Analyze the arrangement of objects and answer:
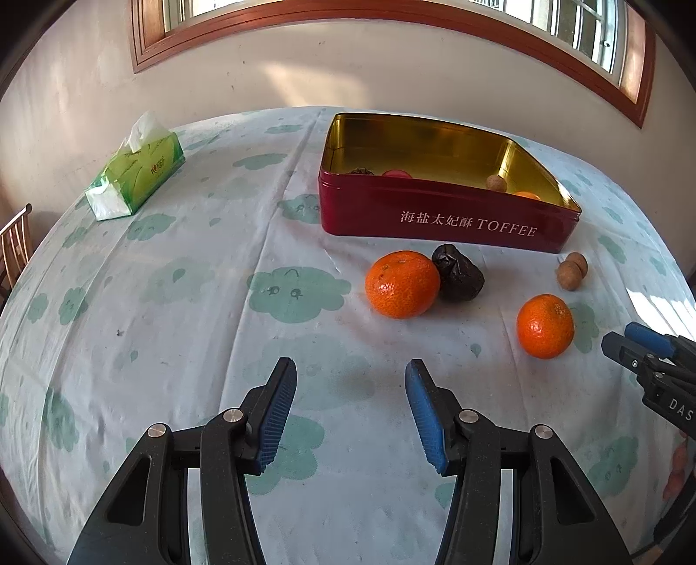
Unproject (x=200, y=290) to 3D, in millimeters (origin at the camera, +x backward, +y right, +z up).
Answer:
(-167, -104, 3)

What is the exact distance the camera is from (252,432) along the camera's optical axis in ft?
0.223

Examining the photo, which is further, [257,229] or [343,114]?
[343,114]

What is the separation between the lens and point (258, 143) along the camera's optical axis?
327mm

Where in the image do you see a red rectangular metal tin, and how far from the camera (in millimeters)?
(440,217), 182 millimeters

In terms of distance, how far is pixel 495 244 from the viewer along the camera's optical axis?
0.652 feet

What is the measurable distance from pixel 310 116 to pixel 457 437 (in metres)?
0.500

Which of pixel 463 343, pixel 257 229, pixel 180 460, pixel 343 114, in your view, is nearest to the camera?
pixel 180 460

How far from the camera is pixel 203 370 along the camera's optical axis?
0.437 feet

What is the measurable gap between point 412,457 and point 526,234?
19.3 cm

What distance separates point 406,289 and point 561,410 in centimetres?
12.8

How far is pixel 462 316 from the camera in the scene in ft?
0.518

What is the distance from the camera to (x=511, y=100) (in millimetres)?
437

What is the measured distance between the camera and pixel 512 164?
275mm

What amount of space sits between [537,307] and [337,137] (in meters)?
0.280

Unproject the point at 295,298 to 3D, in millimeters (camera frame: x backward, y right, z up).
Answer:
(-165, -34, -3)

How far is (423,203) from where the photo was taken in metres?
0.174

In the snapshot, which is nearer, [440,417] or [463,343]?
[440,417]
